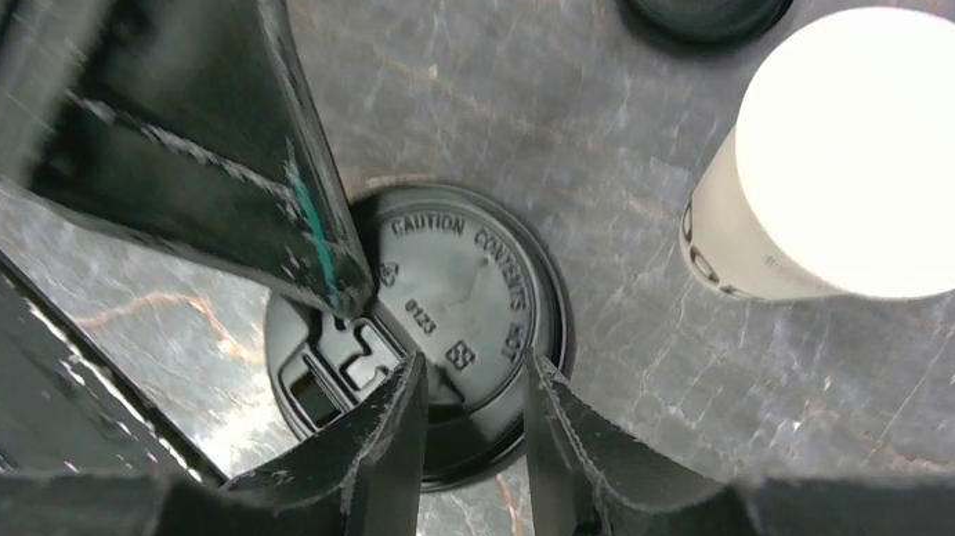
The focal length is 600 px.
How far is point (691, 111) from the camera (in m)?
0.295
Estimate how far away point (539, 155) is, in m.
0.295
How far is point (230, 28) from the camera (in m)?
0.126
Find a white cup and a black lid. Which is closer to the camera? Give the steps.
White cup: pixel (868, 195), depth: about 17.4 cm
Black lid: pixel (705, 7), depth: about 29.1 cm
Depths: 17.4 < 29.1
Closer to the camera: white cup
